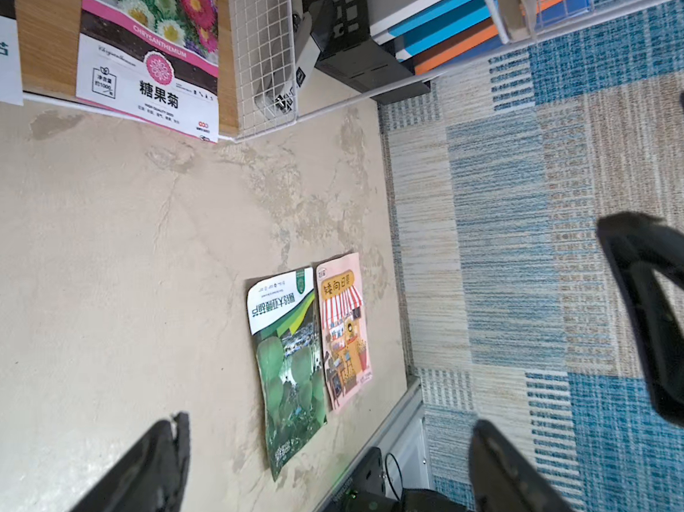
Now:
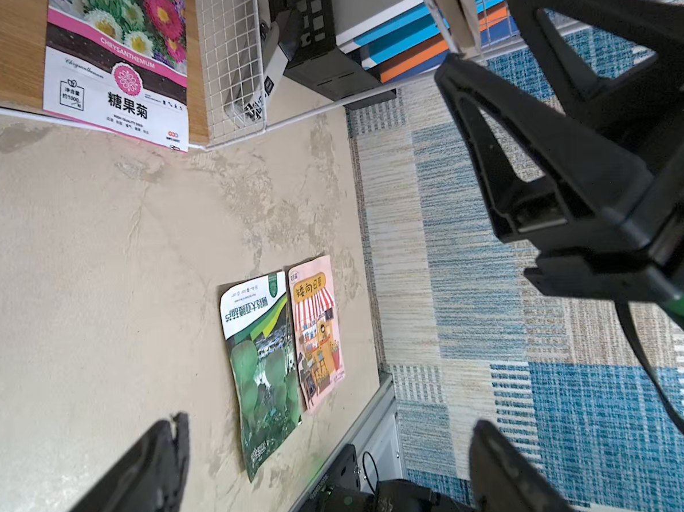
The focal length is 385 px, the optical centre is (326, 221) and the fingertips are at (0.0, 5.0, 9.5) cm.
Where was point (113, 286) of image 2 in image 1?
[141, 276]
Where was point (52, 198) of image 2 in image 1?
[83, 186]
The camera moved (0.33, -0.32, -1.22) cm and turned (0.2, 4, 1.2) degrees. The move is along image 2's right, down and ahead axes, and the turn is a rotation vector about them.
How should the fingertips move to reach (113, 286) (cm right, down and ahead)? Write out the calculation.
In image 1: (141, 276)
Lens distortion: small
With the camera's turn undone = (141, 276) rotated by (-0.2, -4, -1.2) degrees = (108, 284)
Parallax in x = 108 − 113 = -5 px, too small to triangulate
Depth by eye ≈ 28.3 cm
Right of the camera ≈ -15.6 cm
Down from the camera ≈ 4.5 cm
Offset = (right, down, depth) − fingertips = (-15.6, 4.5, 28.3) − (0.0, 5.0, 9.5) = (-15.6, -0.5, 18.8) cm
Would the fingertips close on that exact spot? no
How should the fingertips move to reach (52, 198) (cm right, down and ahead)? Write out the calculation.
In image 1: (83, 186)
Lens distortion: small
With the camera's turn undone = (83, 186) rotated by (-0.2, -4, -1.2) degrees = (43, 191)
Parallax in x = 43 − 52 = -9 px, too small to triangulate
Depth by eye ≈ 25.3 cm
Right of the camera = (x − centre x) × depth ÷ focal length = (52 − 326) × 25.3 ÷ 385 = -18.0 cm
Down from the camera = (y − centre y) × depth ÷ focal length = (198 − 221) × 25.3 ÷ 385 = -1.5 cm
Offset = (right, down, depth) − fingertips = (-18.0, -1.5, 25.3) − (0.0, 5.0, 9.5) = (-18.0, -6.5, 15.8) cm
Would the fingertips close on that exact spot? no
